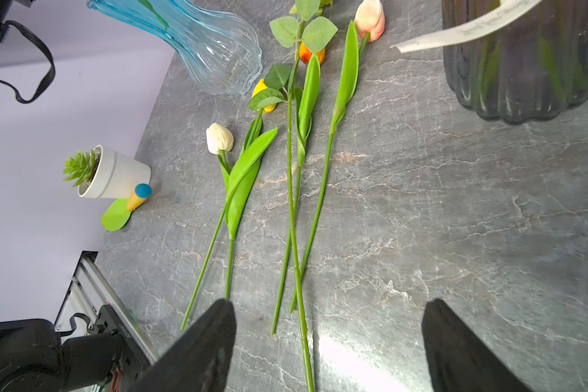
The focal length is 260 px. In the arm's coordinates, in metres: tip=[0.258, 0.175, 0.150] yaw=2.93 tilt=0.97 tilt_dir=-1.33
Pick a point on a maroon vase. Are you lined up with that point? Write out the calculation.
Maroon vase: pixel (533, 69)
Where the gripper would land if it went straight down: (426, 296)
Gap right in the picture ≈ 0.090 m
Gap up in the picture ≈ 0.118 m
Picture right, in the arm's axes = (cos(yaw), sin(yaw)) = (cos(2.93), sin(2.93)) = (-0.978, 0.210)
Picture up, in the arm's axes = (-sin(yaw), cos(yaw)) = (-0.210, -0.978)
Move = gap right × picture right + gap up × picture up = 0.090 × (-0.978, 0.210) + 0.118 × (-0.210, -0.978) = (-0.113, -0.097) m
Target = tip + move = (0.258, 0.175) + (-0.113, -0.097) = (0.145, 0.078) m
Distance to move = √((-0.113)² + (-0.097)²) = 0.149 m
Lined up (within 0.02 m)? 0.149 ≥ 0.02, so no
